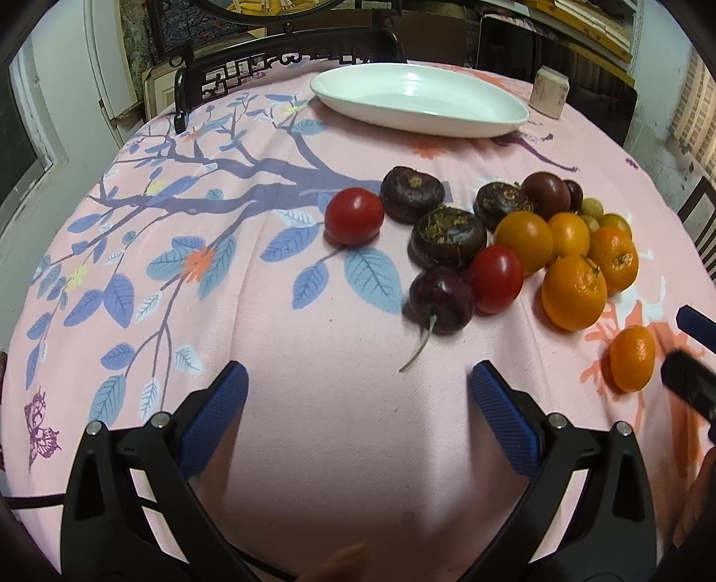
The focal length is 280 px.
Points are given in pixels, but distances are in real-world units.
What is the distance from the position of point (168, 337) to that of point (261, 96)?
0.342 m

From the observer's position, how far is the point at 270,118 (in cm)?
25.5

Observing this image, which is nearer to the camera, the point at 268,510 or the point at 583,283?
the point at 268,510

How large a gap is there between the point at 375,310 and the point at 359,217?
0.155 ft

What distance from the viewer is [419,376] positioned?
0.112 metres

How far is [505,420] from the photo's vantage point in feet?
0.247

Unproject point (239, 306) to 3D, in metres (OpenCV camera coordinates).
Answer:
(-0.060, 0.011, 0.130)

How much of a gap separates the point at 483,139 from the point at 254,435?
0.988ft

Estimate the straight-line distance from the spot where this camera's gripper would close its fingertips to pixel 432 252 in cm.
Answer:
6.3

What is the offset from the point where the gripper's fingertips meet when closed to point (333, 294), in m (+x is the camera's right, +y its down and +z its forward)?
(-0.012, -0.030, 0.005)

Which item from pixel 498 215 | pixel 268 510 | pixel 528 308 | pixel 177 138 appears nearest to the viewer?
pixel 268 510

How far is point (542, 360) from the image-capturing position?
0.112 m

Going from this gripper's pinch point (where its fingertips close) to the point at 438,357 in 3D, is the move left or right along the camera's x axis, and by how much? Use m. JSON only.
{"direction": "right", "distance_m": 0.037}

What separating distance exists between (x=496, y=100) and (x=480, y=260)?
307 mm

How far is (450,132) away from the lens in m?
0.197

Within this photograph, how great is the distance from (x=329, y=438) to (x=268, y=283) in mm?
82

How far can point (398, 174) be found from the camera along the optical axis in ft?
0.525

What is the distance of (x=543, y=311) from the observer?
0.128m

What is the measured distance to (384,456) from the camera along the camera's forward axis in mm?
93

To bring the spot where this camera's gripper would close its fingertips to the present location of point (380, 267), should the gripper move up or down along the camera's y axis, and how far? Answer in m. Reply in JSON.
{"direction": "up", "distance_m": 0.043}

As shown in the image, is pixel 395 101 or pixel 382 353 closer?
pixel 382 353

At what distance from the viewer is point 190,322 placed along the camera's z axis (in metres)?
0.125

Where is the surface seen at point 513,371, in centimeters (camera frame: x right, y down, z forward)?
(7.3, 4.1, 11.1)

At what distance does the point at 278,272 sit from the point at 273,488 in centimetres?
10.5

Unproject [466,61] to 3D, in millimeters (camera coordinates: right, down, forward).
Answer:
(456, -927, 800)

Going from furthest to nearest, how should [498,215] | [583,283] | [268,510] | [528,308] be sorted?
[498,215] > [528,308] > [583,283] > [268,510]

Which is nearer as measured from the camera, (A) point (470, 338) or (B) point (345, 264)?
(A) point (470, 338)
